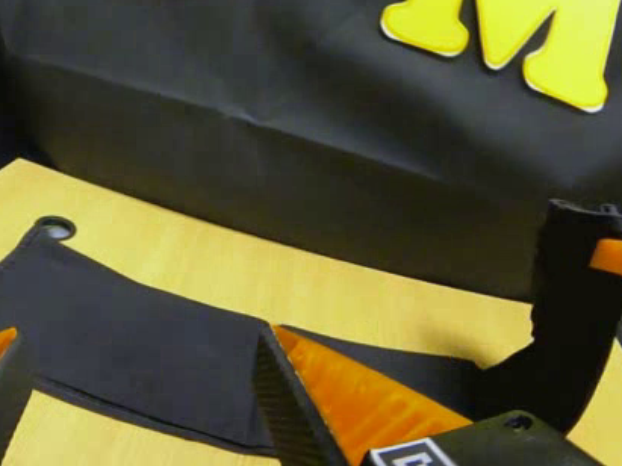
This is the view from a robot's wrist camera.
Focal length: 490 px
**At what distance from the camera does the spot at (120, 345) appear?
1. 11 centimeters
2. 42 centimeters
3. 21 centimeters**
2

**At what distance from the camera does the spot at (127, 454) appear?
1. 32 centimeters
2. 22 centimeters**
1

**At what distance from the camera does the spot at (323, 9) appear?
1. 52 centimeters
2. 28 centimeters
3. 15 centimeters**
1

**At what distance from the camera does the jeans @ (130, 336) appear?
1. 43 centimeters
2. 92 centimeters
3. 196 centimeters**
1

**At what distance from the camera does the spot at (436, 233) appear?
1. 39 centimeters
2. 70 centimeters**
2

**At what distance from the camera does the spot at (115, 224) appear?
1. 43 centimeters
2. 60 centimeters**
2

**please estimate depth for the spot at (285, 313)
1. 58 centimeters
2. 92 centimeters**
1

